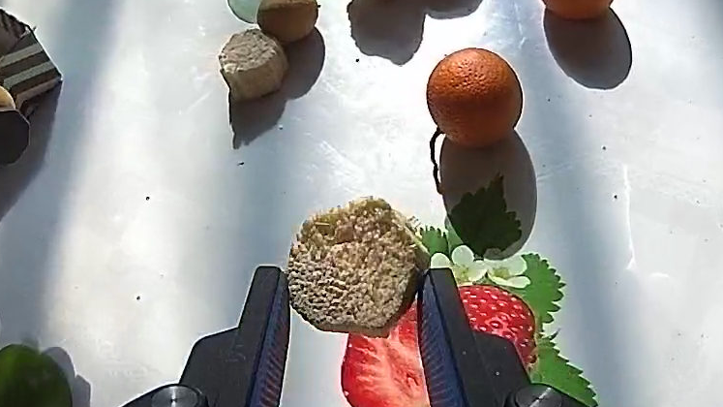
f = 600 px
- Which is closest to the camera between the beige chunk at pixel (355, 259) and the small tan fruit at pixel (290, 10)?
A. the small tan fruit
B. the beige chunk
- B. the beige chunk
- How wide should I open the fingers to get around the beige chunk at pixel (355, 259)?
A. 7 mm
B. 54 mm
C. 27 mm
D. 14 mm
- C. 27 mm
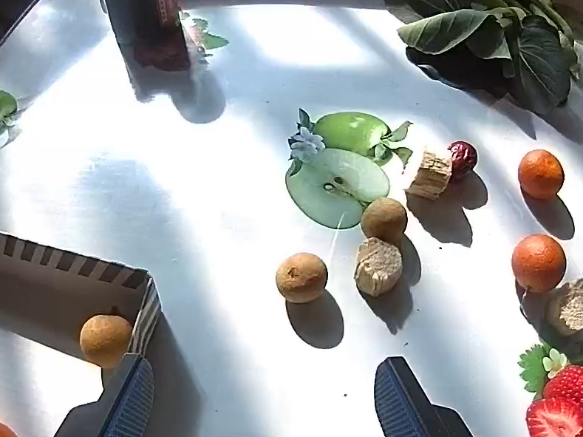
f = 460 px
- How wide should I open the fingers to get around the tan round fruit at pixel (302, 276)?
A. 42 mm
B. 24 mm
C. 14 mm
D. 71 mm
- B. 24 mm
